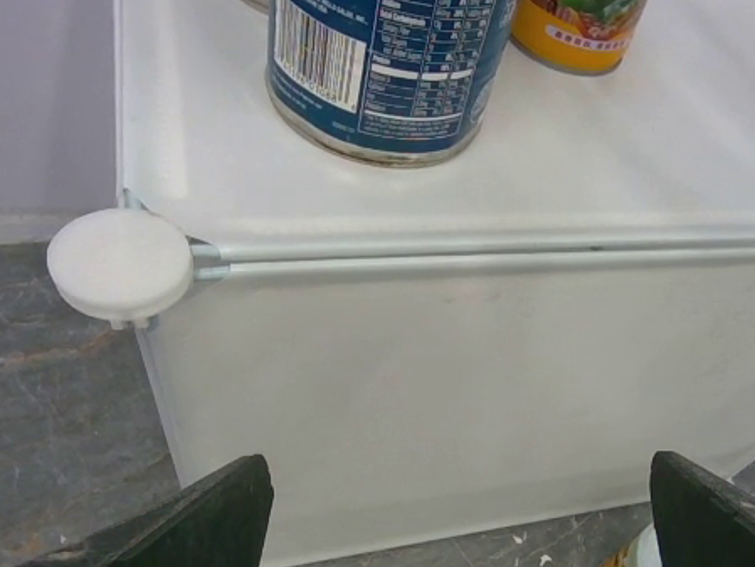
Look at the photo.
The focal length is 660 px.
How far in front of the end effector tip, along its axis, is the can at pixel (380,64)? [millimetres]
126 mm.

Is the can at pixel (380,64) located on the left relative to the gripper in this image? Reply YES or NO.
YES.

